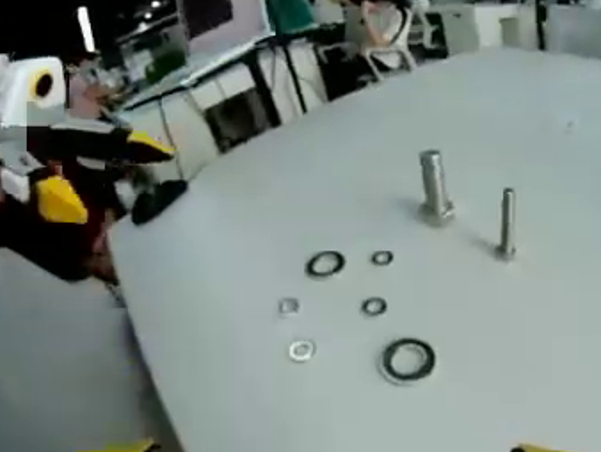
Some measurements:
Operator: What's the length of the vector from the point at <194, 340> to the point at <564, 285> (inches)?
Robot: 11.3 inches
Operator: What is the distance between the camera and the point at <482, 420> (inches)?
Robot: 6.8 inches
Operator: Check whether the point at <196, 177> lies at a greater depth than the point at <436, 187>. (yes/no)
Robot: yes
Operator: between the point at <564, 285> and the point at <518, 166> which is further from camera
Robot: the point at <518, 166>
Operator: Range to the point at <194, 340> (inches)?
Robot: 11.0 inches
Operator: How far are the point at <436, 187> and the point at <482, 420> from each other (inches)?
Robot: 7.5 inches
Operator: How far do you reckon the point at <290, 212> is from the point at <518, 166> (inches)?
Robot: 9.9 inches
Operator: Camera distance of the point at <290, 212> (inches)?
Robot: 15.3 inches
